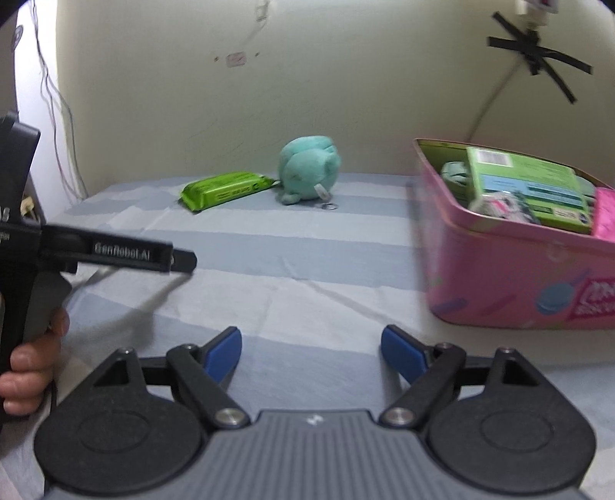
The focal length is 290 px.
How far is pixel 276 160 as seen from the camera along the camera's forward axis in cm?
46.8

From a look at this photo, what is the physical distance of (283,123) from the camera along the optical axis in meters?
0.43

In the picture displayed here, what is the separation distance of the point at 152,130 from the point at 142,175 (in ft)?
0.37

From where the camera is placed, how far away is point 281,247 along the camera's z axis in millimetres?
248

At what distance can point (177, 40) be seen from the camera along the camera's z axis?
0.36 m

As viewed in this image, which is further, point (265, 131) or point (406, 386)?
point (265, 131)

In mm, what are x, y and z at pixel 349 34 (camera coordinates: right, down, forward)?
(55, -348, 327)

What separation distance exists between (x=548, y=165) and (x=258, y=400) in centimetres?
30.8

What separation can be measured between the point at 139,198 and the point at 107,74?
13.61 inches

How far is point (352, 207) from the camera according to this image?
31.4 cm

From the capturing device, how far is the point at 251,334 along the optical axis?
6.43 inches

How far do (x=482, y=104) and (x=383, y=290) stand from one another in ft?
1.24

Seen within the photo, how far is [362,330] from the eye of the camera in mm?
161

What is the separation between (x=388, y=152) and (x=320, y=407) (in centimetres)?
40.6

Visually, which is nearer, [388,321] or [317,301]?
[388,321]

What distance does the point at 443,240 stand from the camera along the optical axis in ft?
0.47

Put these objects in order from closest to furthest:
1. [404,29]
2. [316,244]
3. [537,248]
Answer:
[537,248]
[316,244]
[404,29]

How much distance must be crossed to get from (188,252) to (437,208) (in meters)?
0.18

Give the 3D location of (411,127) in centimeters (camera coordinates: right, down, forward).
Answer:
(15.5, -21.4, 39.2)

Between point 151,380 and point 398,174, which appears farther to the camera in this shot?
point 398,174

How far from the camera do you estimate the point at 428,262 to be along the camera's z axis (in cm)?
19.8

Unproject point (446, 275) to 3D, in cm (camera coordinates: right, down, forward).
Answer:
(7.4, 0.6, 14.6)

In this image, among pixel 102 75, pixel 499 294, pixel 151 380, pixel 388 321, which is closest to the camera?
pixel 151 380
